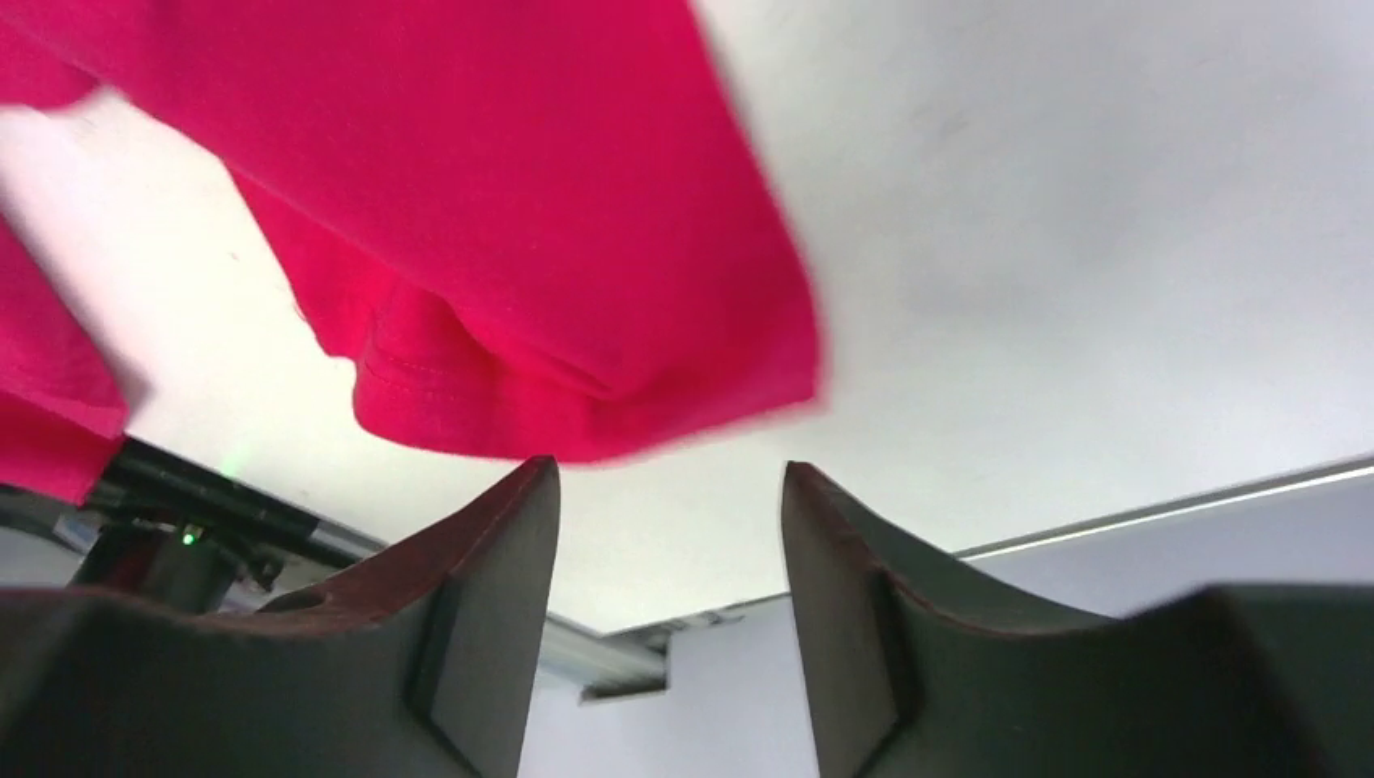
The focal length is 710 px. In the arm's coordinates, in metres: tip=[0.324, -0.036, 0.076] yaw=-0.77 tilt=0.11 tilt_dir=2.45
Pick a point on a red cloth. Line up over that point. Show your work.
Red cloth: at (483, 153)
Spot straight below the gripper: (692, 295)
Offset right in the picture ≈ -0.048 m
Offset up in the picture ≈ 0.037 m
Picture right, in the arm's axes = (cos(yaw), sin(yaw)) = (cos(-0.77), sin(-0.77)) = (0.718, -0.696)
Picture up, in the arm's axes = (-sin(yaw), cos(yaw)) = (0.696, 0.718)
Move = offset right × picture right + offset up × picture up = -0.048 × (0.718, -0.696) + 0.037 × (0.696, 0.718) = (-0.009, 0.060) m
New position = tip + move = (0.324, -0.036) + (-0.009, 0.060) = (0.315, 0.024) m
Distance to move = √((-0.009)² + 0.060²) = 0.061 m
Lined up already (within 0.02 m)? 0.061 ≥ 0.02, so no
